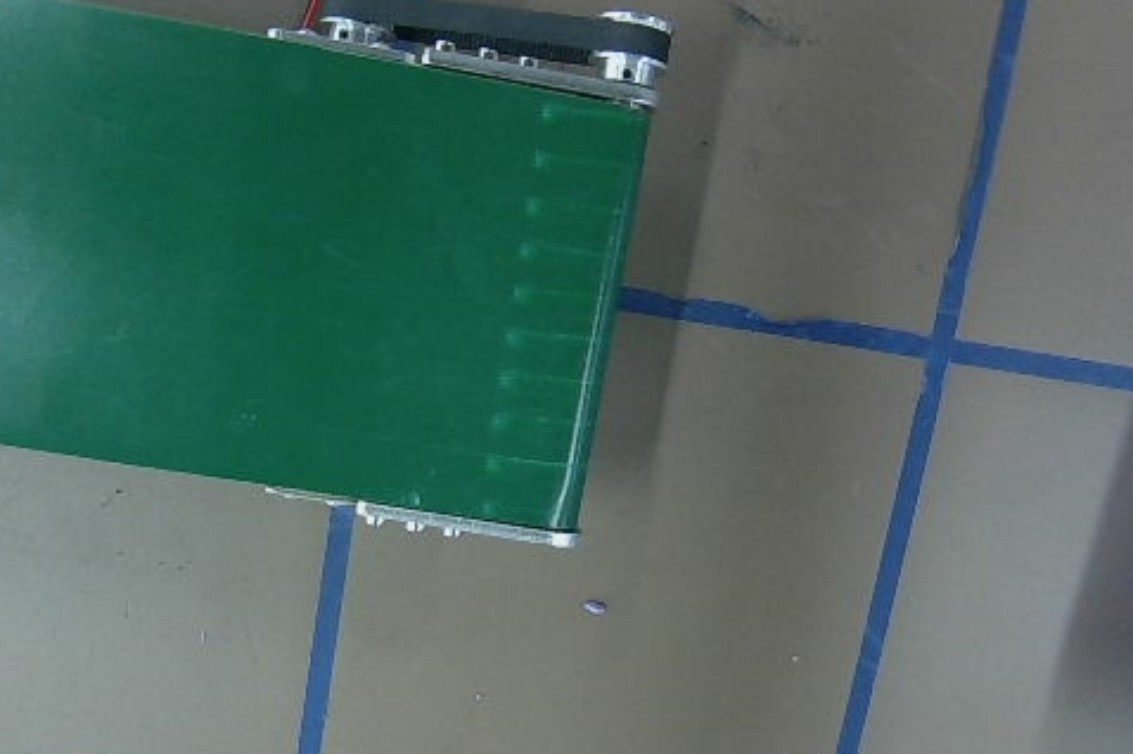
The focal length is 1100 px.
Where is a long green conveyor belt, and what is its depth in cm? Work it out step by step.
Location: (39, 221)
Endpoints: (118, 461), (194, 27)
Apparent size = sqrt((194 - 118)^2 + (461 - 27)^2) = 441 px
True size ≈ 14.7 cm
Distance = focal length * true size / apparent size = 1100 * 14.7 / 441 = 36.7 cm
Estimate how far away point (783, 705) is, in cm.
49.1
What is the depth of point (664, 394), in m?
0.460
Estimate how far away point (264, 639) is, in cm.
47.2
